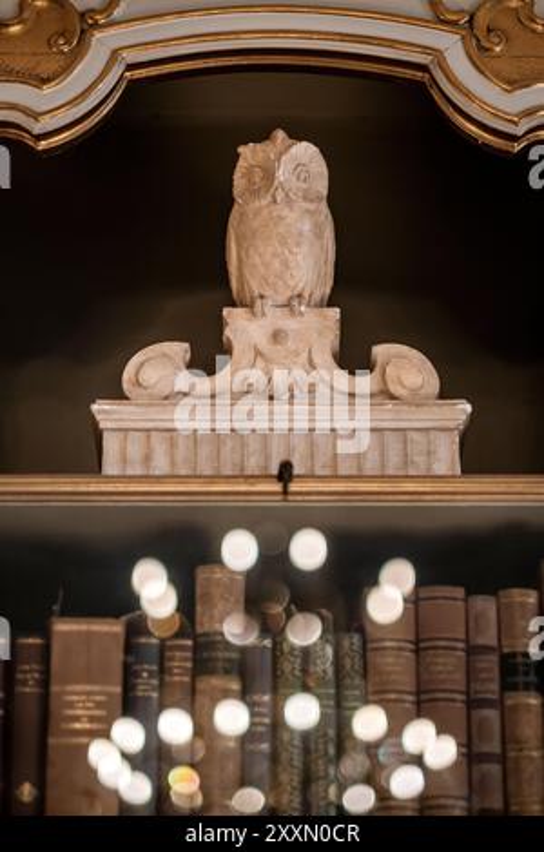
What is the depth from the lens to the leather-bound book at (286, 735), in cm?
220.5
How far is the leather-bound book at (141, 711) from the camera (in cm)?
221.7
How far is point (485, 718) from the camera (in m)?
2.23
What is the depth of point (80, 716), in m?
2.21
